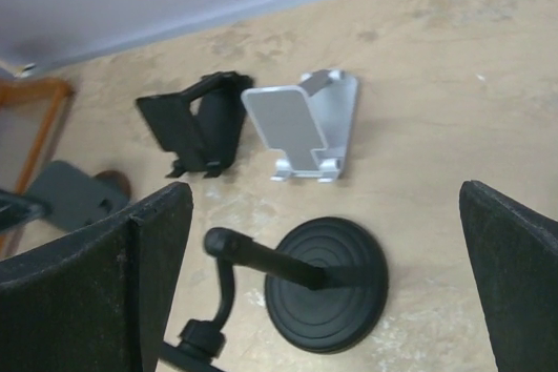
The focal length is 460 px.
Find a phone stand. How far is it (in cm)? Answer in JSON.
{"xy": [301, 114], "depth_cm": 38.7}
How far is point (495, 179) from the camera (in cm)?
36.8
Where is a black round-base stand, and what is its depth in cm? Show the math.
Position in the image: (326, 318)
Edge pixels: (306, 350), (349, 220)
Size in the image = sqrt((349 - 306)^2 + (350 - 220)^2) = 137 px
Actual size: about 10.9 cm
Depth = focal length * actual size / size in the image = 460 * 10.9 / 137 = 36.6 cm
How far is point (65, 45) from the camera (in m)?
0.749
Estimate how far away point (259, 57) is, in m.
0.554
